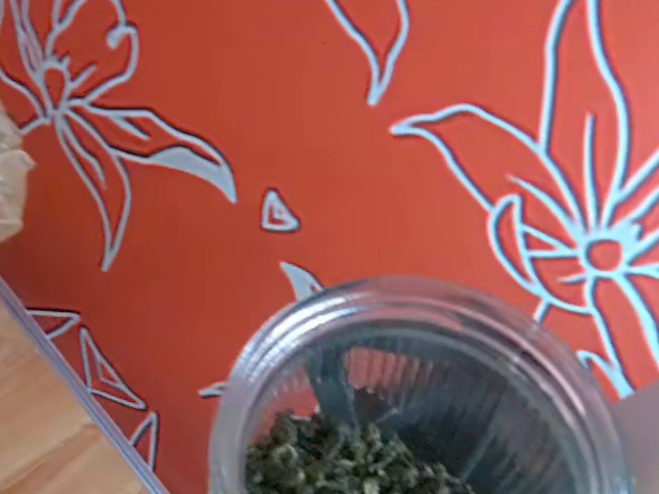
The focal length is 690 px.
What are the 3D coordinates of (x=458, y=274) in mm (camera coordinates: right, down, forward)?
(111, 28, 653)

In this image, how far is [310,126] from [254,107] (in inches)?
2.22

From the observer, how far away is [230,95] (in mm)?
664

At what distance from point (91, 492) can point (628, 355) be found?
490 millimetres

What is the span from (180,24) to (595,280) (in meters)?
0.427

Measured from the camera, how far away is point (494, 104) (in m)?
0.622

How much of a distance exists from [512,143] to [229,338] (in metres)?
0.313

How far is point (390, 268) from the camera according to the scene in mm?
663

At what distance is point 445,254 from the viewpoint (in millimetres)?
649

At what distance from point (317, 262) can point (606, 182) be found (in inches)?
9.76

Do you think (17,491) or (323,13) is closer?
(17,491)

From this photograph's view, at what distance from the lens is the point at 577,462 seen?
150 mm

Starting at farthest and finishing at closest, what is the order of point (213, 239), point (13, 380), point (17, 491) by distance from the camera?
point (213, 239)
point (13, 380)
point (17, 491)

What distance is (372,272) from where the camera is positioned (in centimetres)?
66.8

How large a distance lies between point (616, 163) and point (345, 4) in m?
0.254

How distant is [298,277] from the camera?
0.681 metres

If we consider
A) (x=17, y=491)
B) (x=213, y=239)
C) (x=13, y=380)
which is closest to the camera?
(x=17, y=491)

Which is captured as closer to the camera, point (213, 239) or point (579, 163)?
point (579, 163)

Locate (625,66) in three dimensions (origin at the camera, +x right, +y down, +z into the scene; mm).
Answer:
(221, -124, 600)

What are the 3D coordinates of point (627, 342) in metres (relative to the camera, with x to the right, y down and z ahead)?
(0.248, 0.081, 0.632)

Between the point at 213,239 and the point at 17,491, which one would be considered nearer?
the point at 17,491

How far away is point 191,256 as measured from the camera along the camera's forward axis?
700 millimetres

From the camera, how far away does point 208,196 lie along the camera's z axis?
2.247 feet
